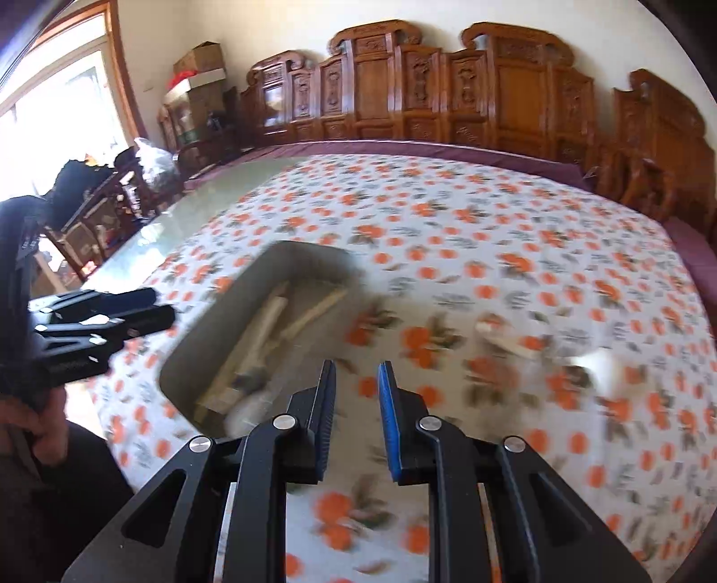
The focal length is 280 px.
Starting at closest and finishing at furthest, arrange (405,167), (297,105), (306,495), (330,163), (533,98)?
(306,495) < (405,167) < (330,163) < (533,98) < (297,105)

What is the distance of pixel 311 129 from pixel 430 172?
1193 mm

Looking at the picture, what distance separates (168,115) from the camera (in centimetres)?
124.4

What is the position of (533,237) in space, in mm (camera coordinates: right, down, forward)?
(255, -95, 333)

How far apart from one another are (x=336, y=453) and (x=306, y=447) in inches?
5.54

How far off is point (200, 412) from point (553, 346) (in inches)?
13.66

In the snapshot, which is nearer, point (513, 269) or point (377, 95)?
point (513, 269)

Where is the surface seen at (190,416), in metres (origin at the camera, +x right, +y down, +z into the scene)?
(-0.158, 0.108, 0.211)

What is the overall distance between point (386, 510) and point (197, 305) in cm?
33.5

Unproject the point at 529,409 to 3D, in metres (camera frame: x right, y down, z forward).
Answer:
(0.142, 0.088, 0.182)

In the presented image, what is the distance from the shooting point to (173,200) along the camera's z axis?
145.6cm

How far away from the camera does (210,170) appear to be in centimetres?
136.6

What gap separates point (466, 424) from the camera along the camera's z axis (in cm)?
18.7

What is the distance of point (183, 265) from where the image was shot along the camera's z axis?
0.422 metres

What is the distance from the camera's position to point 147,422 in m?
0.216

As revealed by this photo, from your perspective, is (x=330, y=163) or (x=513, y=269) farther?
(x=330, y=163)

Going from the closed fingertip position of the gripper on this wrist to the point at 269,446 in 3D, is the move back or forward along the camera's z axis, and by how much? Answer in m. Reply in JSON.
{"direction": "back", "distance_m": 0.066}

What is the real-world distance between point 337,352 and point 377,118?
4.379 ft

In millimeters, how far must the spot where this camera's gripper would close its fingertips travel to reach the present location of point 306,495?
119

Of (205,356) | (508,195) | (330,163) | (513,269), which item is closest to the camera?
(205,356)

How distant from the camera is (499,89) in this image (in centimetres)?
79.8

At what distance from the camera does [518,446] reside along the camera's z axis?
0.061m

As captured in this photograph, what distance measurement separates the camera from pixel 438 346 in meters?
0.242

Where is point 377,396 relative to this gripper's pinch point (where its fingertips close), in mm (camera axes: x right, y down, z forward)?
(15, 41, 90)

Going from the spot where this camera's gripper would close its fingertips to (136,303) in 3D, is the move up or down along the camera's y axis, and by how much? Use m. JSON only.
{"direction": "up", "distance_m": 0.036}

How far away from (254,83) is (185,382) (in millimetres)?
2003

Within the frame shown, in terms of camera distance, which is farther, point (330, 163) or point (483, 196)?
point (330, 163)
